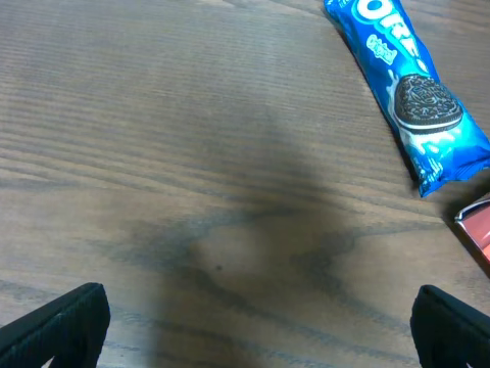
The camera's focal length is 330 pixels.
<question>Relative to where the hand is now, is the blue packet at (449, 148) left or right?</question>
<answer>right</answer>
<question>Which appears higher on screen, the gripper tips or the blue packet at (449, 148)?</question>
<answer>the blue packet at (449, 148)</answer>
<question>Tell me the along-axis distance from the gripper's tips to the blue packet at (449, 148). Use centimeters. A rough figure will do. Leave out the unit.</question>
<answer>12</answer>
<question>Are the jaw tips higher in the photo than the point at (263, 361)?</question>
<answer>yes</answer>
